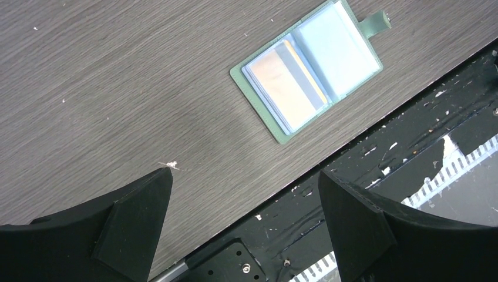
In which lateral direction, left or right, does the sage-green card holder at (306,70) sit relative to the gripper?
right
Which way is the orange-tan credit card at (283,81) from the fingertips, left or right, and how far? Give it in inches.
1.7 inches to the right
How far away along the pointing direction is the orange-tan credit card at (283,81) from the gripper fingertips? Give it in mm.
152 millimeters
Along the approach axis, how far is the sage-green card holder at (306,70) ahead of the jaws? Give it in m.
0.163 meters
